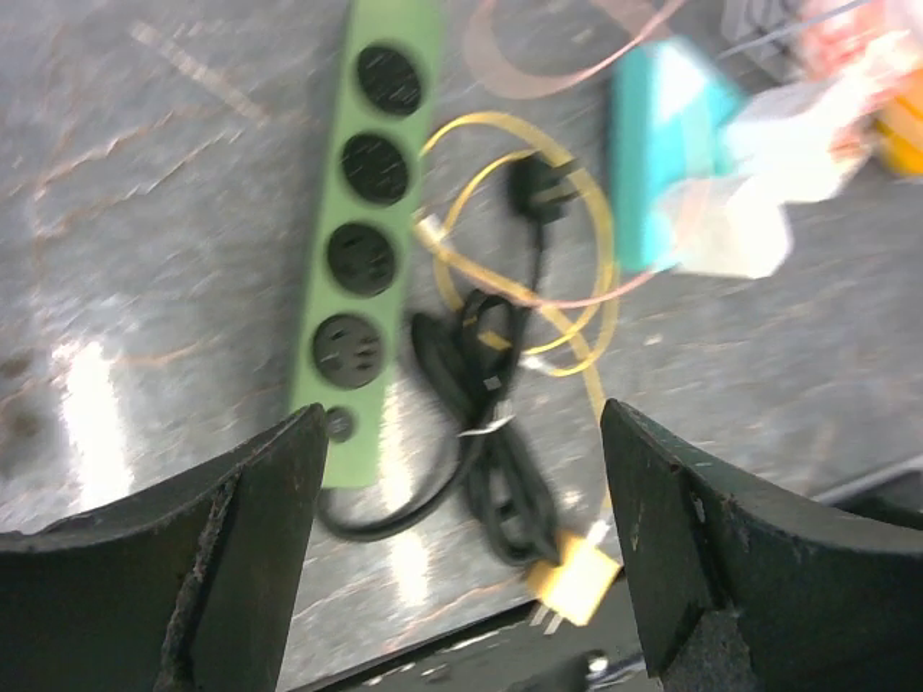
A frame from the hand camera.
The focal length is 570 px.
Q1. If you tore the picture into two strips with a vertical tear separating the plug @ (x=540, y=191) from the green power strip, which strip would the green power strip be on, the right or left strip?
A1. left

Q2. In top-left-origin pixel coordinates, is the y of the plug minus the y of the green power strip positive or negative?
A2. positive

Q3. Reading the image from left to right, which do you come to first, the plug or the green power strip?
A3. the green power strip

